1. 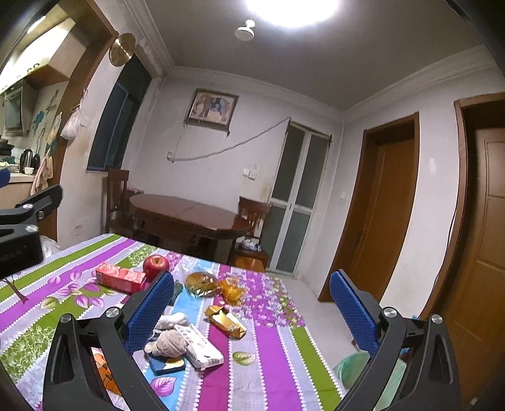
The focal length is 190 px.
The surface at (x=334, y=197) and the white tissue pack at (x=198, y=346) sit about 2.52 m from each other.
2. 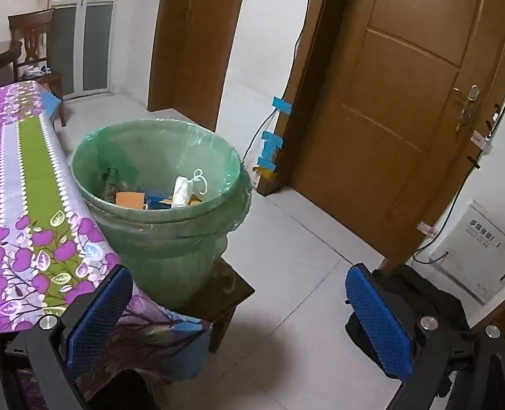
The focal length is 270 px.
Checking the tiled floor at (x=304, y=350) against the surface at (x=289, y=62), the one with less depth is the tiled floor at (x=304, y=350).
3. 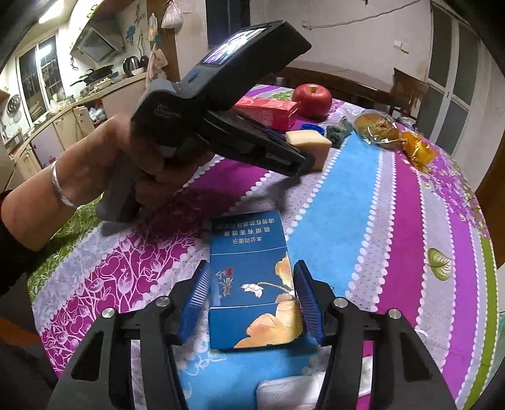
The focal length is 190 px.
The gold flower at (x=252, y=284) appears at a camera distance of 0.12 m.
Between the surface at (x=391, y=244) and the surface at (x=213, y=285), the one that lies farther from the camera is the surface at (x=391, y=244).
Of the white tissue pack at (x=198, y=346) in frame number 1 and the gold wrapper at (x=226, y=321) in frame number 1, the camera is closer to the white tissue pack.
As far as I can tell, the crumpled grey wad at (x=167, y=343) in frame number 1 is 0.24 m from the camera.
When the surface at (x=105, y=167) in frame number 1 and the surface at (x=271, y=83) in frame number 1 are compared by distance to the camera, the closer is the surface at (x=105, y=167) in frame number 1.
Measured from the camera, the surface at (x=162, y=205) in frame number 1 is 1.55 m away.
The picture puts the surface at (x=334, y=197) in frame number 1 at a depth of 2.44 m.
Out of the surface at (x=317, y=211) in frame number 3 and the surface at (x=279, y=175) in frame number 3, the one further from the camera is the surface at (x=279, y=175) in frame number 3.
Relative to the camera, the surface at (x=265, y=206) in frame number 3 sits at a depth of 0.18 m.
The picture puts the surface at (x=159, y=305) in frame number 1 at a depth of 0.09 m.
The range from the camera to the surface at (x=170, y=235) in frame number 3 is 0.16 m.
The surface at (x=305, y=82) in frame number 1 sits 1.97 m from the camera.
